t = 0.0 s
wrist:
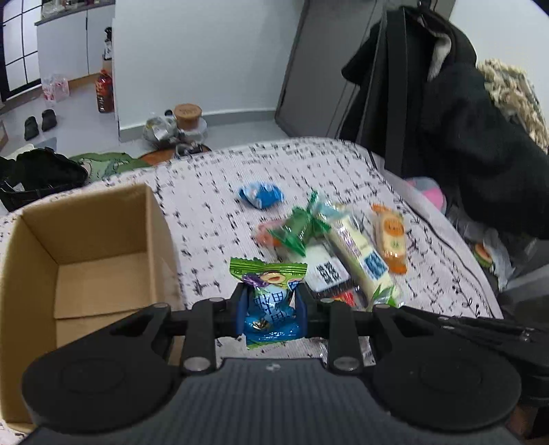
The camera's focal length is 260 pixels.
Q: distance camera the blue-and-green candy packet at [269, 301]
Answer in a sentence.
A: Its depth is about 14.2 cm.
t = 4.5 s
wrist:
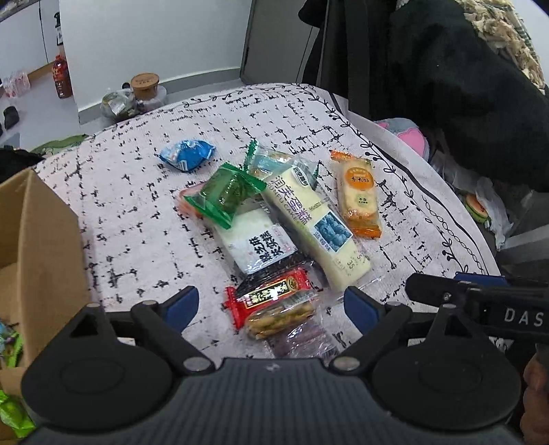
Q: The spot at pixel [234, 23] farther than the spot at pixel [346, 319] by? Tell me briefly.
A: Around 78.9 cm, I think.
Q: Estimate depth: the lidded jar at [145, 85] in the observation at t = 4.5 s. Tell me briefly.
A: Around 89.8 cm.
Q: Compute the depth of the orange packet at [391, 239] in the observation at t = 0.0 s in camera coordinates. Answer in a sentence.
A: It's about 31.3 cm away.
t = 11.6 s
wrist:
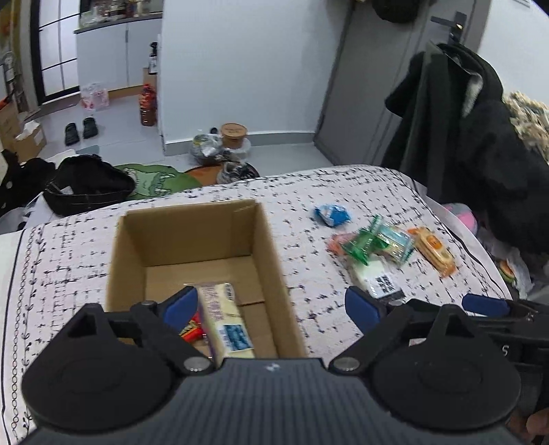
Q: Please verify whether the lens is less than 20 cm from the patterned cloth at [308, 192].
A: No
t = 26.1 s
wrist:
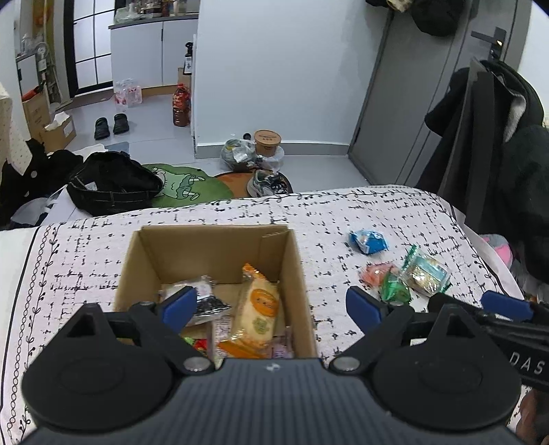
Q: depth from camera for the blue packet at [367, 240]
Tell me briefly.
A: Close to 34.8 cm.
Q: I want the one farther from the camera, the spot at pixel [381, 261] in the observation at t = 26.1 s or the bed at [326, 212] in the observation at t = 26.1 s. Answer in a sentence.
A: I think the bed at [326, 212] in the observation at t = 26.1 s.
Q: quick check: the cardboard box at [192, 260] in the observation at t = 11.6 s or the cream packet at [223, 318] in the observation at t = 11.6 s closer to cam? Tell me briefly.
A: The cream packet, it seems.
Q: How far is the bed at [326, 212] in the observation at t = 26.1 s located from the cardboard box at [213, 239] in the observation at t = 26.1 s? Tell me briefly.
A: approx 22.3 cm
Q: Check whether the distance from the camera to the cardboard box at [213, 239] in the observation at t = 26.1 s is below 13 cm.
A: No
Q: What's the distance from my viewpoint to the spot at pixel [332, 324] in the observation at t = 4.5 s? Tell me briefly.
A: Depth: 21.1 cm.
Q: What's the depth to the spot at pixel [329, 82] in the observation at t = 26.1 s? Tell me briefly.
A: Close to 118.9 cm.
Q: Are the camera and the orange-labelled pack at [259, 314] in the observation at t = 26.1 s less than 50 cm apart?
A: Yes
